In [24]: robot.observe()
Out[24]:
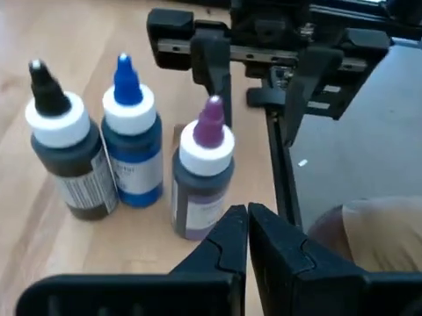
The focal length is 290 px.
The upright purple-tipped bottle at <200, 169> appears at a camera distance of 139 mm.
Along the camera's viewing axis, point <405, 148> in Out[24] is 1455 mm out.
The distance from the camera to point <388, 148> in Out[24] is 1439 mm.
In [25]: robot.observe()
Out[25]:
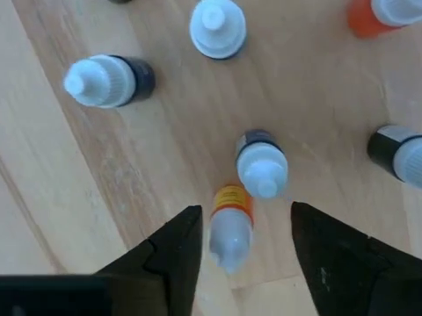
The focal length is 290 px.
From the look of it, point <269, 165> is 92 mm from the camera.
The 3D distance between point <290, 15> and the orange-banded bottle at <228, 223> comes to 84 mm.
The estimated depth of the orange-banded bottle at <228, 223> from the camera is 105 mm.
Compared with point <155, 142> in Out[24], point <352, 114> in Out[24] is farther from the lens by 1399 mm.
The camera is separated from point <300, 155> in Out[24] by 1336 mm.
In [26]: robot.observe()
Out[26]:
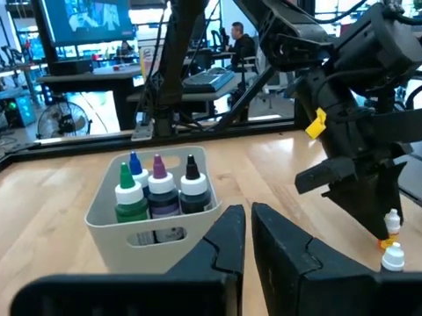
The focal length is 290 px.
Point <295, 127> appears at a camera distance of 743 mm.
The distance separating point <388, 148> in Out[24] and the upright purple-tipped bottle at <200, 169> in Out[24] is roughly 1596 mm.
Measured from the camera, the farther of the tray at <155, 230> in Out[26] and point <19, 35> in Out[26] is point <19, 35> in Out[26].
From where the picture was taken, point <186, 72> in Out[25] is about 121 mm away.
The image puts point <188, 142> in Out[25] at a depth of 130 mm.
